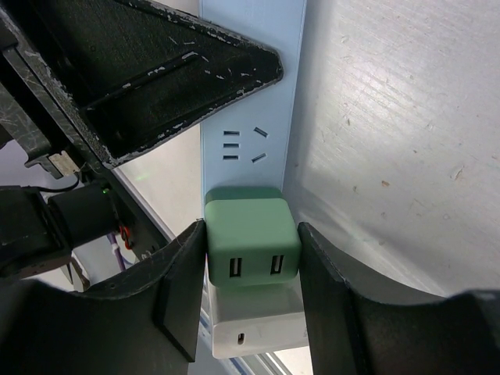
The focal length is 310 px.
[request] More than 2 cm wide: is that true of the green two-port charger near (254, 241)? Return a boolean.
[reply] True
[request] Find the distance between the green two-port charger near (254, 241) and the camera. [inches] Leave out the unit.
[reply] 5.1
